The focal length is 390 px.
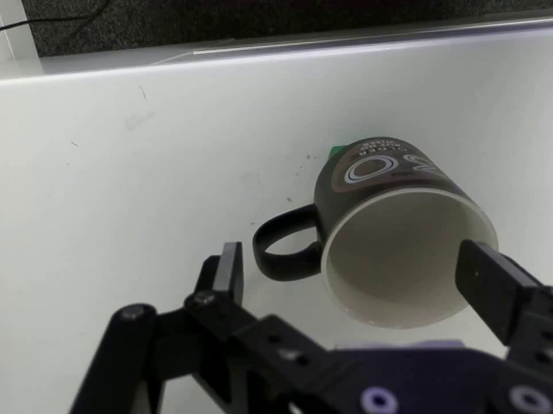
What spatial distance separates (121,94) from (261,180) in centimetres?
13.0

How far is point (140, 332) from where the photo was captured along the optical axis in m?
0.099

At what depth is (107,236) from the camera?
36.1cm

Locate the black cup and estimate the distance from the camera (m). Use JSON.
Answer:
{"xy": [402, 173], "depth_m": 0.204}

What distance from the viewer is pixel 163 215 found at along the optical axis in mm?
350

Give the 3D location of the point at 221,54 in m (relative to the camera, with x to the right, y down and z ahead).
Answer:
(-0.043, -0.119, 0.305)

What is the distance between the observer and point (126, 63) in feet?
1.021

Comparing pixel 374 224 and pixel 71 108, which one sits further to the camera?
pixel 71 108

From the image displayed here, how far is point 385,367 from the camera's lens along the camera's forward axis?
8.1cm

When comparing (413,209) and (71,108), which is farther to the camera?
(71,108)

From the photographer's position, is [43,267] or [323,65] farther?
[43,267]

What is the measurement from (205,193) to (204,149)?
3.9 centimetres

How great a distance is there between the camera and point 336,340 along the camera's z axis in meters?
0.401

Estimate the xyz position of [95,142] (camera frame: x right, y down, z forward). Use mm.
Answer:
(-150, -54, 324)

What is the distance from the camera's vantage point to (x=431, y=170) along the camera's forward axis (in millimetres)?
214

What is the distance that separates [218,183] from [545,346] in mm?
275

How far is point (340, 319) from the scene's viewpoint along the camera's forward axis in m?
0.391

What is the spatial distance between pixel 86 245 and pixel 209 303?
30.0 centimetres
